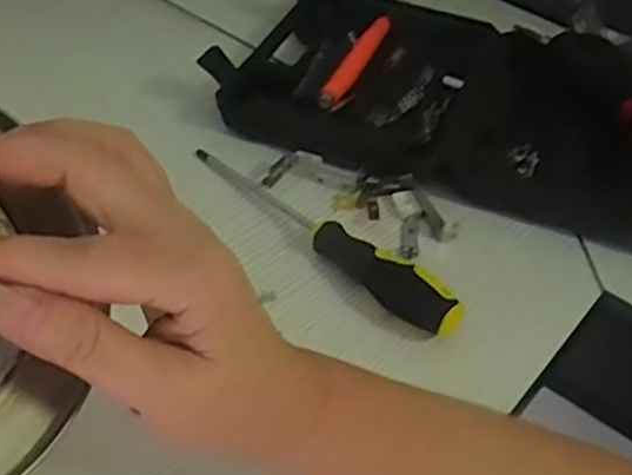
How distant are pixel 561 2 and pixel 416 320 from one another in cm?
61.6

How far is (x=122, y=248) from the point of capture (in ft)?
0.74

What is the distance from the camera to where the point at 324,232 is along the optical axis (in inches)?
17.86

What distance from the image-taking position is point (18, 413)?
241 millimetres

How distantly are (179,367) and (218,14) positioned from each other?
51.6cm

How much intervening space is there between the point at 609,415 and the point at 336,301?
0.26 meters

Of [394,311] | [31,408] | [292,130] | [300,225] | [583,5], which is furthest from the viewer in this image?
[583,5]

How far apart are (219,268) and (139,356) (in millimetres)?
37

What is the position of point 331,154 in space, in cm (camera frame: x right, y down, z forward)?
(1.1, -5.8, 52.4)

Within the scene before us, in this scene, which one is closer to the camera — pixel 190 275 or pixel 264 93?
pixel 190 275

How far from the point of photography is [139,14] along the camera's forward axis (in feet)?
2.15

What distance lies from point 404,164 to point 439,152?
2.5 cm

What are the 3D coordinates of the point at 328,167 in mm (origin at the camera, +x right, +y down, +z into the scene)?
(9, -48, 508)

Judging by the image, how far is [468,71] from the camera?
0.59 metres

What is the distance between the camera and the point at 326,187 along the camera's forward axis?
0.51 meters

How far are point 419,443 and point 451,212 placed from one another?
23.8 centimetres

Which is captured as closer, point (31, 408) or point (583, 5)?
point (31, 408)

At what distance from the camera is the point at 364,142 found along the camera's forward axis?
0.53 meters

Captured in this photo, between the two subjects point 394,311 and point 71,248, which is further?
point 394,311

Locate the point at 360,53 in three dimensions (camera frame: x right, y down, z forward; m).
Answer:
(0.037, -0.147, 0.598)

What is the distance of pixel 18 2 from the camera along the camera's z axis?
69.1 cm

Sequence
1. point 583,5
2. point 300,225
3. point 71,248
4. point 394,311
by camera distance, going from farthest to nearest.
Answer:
point 583,5, point 300,225, point 394,311, point 71,248

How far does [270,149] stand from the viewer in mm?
528
